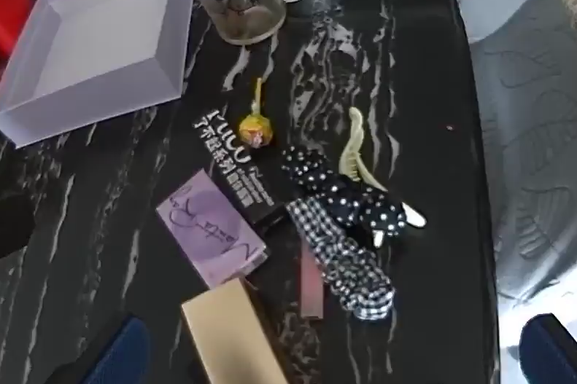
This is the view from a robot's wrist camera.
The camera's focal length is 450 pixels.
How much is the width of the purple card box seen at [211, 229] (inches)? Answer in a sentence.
The width of the purple card box seen at [211, 229] is 2.1in.

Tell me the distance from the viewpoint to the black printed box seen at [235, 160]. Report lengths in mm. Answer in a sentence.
The black printed box seen at [235, 160] appears at a camera distance of 342mm.

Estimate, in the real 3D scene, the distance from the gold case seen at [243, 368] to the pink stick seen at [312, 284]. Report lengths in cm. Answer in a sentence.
The gold case seen at [243, 368] and the pink stick seen at [312, 284] sit about 7.5cm from each other.

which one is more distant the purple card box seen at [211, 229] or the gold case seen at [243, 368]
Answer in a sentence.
Between the purple card box seen at [211, 229] and the gold case seen at [243, 368], the one lying at greater depth is the purple card box.

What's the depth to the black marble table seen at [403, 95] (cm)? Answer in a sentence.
The black marble table seen at [403, 95] sits 37.2cm from the camera.

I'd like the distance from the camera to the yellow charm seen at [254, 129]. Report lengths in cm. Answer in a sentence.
The camera sees the yellow charm seen at [254, 129] at a depth of 34.7cm.

